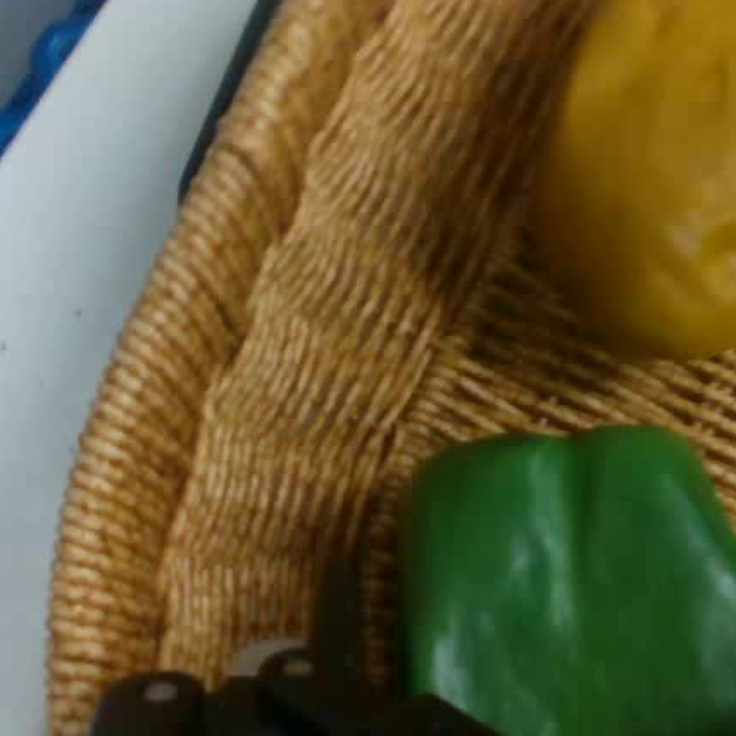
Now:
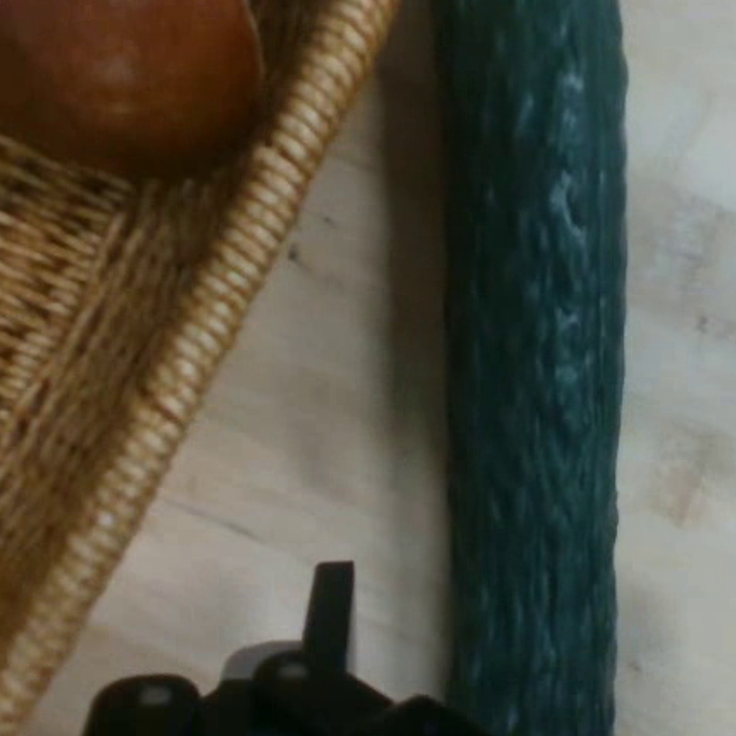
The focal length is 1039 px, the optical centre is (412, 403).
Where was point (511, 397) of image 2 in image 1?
out of view
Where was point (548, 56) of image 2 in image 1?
out of view
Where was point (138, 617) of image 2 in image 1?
out of view
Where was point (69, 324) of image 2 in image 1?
out of view
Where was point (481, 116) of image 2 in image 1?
out of view
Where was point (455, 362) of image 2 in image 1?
out of view
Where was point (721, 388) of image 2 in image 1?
out of view
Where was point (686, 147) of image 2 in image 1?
out of view
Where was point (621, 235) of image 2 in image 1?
out of view
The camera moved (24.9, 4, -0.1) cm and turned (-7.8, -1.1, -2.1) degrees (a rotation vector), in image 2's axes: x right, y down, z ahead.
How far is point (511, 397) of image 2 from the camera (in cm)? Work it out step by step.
Same point in image 1: out of view, so can't triangulate
Depth ~ 20.3 cm
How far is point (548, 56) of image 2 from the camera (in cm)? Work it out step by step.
Same point in image 1: out of view, so can't triangulate
Depth ~ 20.4 cm
